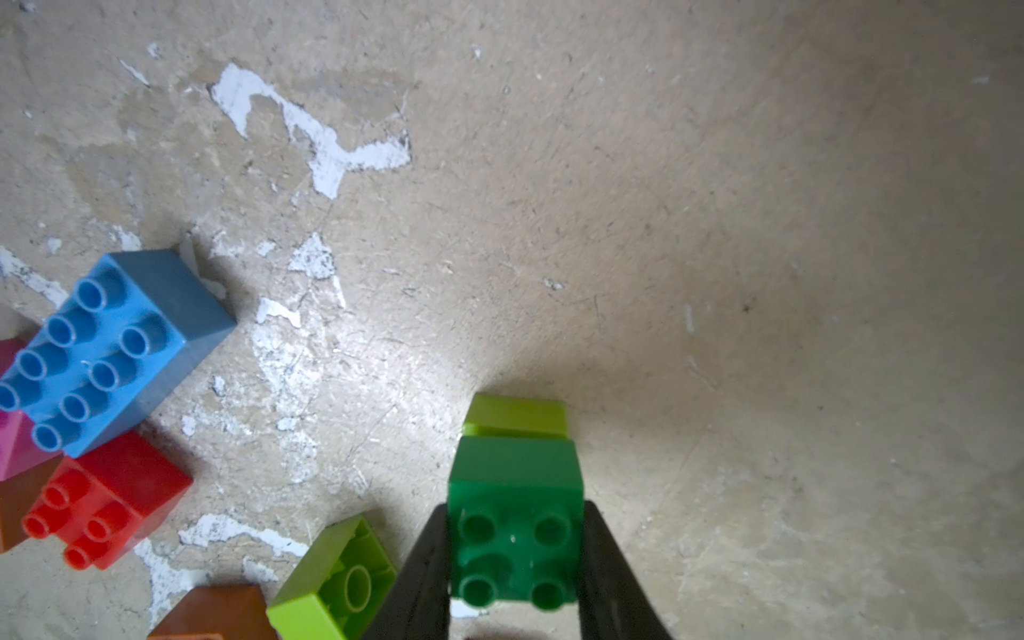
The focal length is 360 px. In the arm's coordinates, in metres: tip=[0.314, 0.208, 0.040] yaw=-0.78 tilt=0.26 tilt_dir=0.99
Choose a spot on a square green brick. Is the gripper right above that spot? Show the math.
Square green brick: at (517, 478)
Where the gripper would land: (512, 524)
Offset right in the picture ≈ 0.002 m
Offset up in the picture ≈ 0.017 m
Picture right, in the arm's axes = (cos(yaw), sin(yaw)) = (cos(-0.78), sin(-0.78)) = (0.711, -0.703)
Picture up, in the arm's axes = (-sin(yaw), cos(yaw)) = (0.703, 0.711)
Move = offset right × picture right + offset up × picture up = 0.002 × (0.711, -0.703) + 0.017 × (0.703, 0.711) = (0.013, 0.011) m
Target = tip + move = (0.314, 0.208) + (0.013, 0.011) = (0.327, 0.219) m
Length of the move = √(0.013² + 0.011²) = 0.017 m
Lined up (within 0.02 m)? 0.017 < 0.02, so yes
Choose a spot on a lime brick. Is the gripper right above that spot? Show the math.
Lime brick: at (496, 416)
Where the gripper would land: (512, 524)
Offset right in the picture ≈ -0.006 m
Offset up in the picture ≈ 0.018 m
Picture right, in the arm's axes = (cos(yaw), sin(yaw)) = (cos(-0.78), sin(-0.78)) = (0.711, -0.703)
Picture up, in the arm's axes = (-sin(yaw), cos(yaw)) = (0.703, 0.711)
Move = offset right × picture right + offset up × picture up = -0.006 × (0.711, -0.703) + 0.018 × (0.703, 0.711) = (0.008, 0.017) m
Target = tip + move = (0.314, 0.208) + (0.008, 0.017) = (0.322, 0.225) m
Length of the move = √(0.008² + 0.017²) = 0.019 m
Lined up (within 0.02 m)? 0.019 < 0.02, so yes
